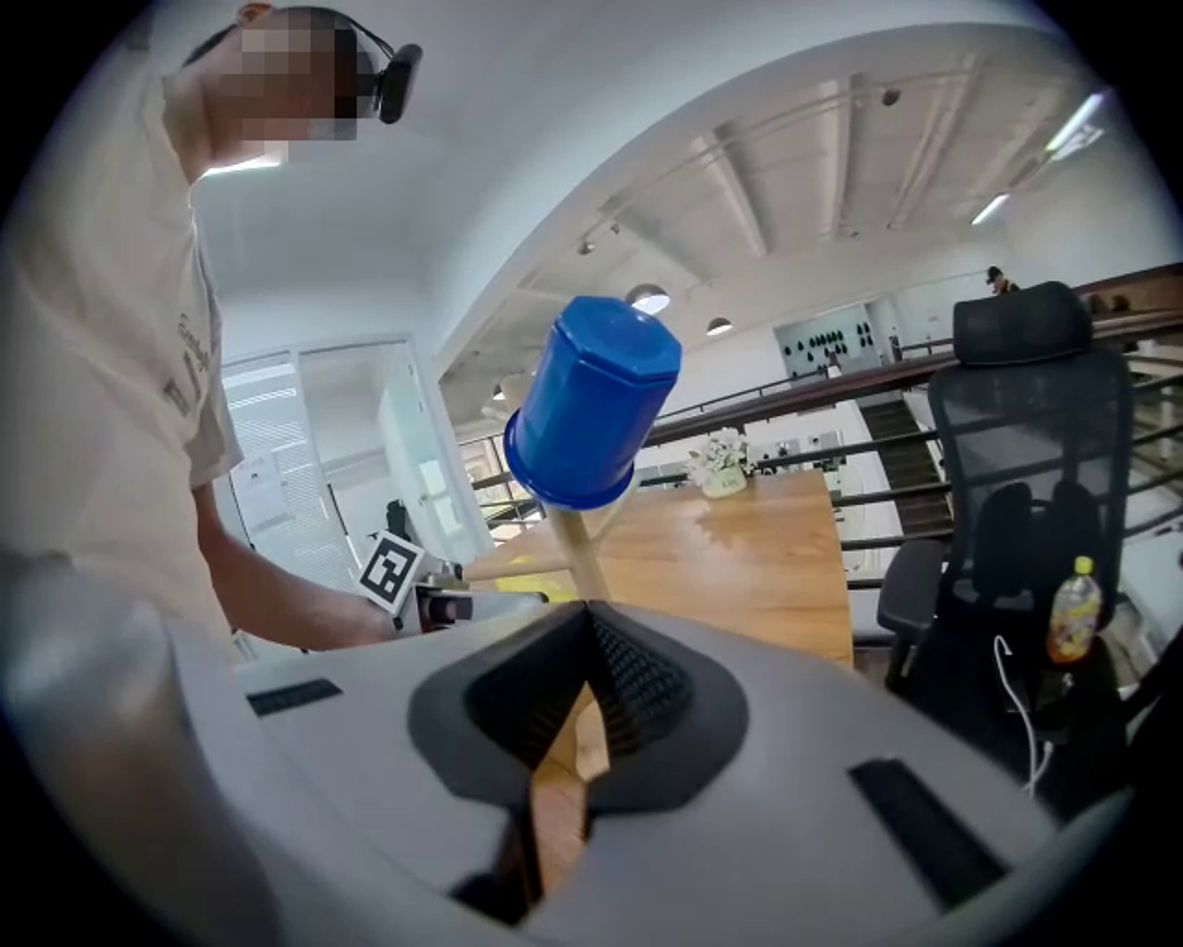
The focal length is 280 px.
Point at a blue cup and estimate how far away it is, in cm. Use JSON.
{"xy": [610, 367], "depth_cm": 8.3}
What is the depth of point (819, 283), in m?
4.091
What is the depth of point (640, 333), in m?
0.095
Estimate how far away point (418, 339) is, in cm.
209.2
